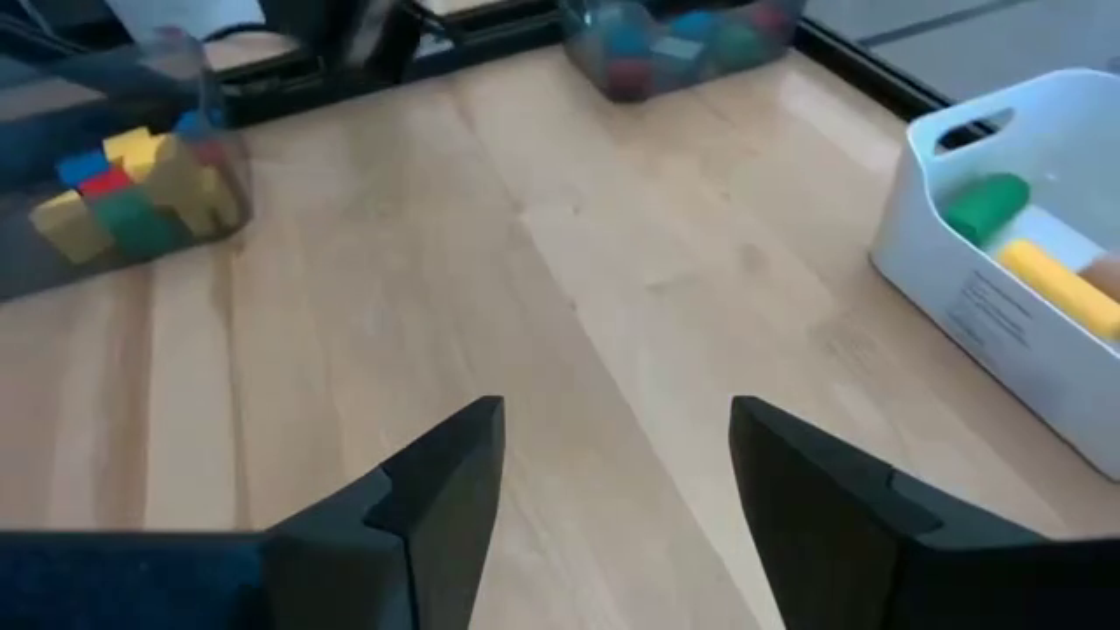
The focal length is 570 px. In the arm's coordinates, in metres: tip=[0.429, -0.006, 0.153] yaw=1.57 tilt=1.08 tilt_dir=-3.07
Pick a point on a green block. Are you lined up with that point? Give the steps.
Green block: pixel (986, 203)
Spot straight below the gripper: (639, 620)
Offset right in the picture ~ 0.214 m
Offset up in the picture ~ 0.201 m
Picture right, in the arm's axes = (cos(yaw), sin(yaw)) = (cos(1.57), sin(1.57)) = (0.001, 1.000)
Picture up, in the arm's axes = (-sin(yaw), cos(yaw)) = (-1.000, 0.001)
Move = offset right * picture right + offset up * picture up = 0.214 * (0.001, 1.000) + 0.201 * (-1.000, 0.001) = (-0.201, 0.214) m
New position = tip + move = (0.429, -0.006) + (-0.201, 0.214) = (0.228, 0.208) m
Length of the move = sqrt((-0.201)**2 + 0.214**2) = 0.294 m
Lined up (within 0.02 m)? 0.294 >= 0.02, so no
